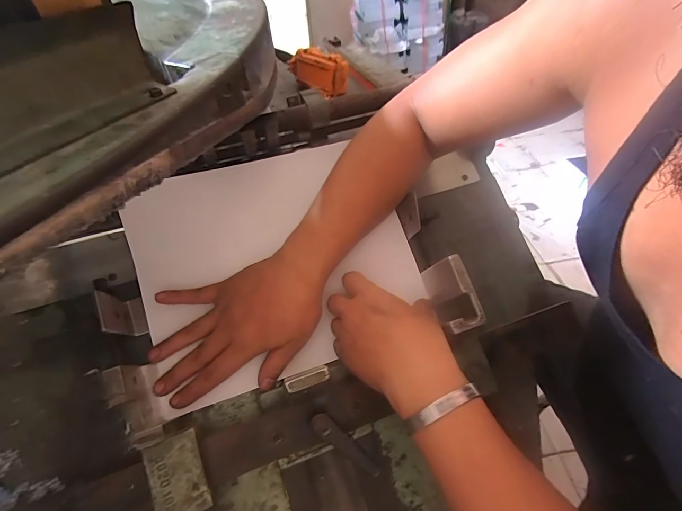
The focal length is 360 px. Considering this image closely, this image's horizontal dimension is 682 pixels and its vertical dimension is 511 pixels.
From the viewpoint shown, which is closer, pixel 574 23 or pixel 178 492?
pixel 574 23

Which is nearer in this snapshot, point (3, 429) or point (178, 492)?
point (178, 492)

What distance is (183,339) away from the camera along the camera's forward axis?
0.363 metres

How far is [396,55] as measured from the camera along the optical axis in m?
2.027

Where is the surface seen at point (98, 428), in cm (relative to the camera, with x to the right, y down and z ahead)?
(-23.4, 16.7, 34.6)

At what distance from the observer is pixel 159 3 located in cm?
40.1

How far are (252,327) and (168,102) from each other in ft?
0.659

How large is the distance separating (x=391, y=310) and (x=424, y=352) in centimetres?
5.0

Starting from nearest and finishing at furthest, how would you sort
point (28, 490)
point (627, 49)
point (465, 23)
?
point (627, 49) → point (28, 490) → point (465, 23)

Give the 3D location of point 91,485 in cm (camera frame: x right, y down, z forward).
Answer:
(-20.6, 19.1, 29.7)

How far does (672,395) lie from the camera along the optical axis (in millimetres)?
194

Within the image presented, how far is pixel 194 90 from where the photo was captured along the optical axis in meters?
0.262

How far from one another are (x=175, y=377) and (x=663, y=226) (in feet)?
1.307

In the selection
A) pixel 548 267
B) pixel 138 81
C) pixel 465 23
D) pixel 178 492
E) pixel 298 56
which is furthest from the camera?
pixel 465 23

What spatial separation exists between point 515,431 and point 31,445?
0.487 metres

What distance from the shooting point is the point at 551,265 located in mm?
1221

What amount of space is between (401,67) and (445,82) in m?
1.958

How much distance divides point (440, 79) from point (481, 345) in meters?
0.269

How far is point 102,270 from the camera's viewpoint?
39.2 centimetres

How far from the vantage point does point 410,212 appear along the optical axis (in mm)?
410

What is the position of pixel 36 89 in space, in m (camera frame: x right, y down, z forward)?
(-0.178, -0.097, 0.211)

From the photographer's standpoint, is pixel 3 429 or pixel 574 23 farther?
pixel 3 429

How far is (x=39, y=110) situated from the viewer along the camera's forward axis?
217mm
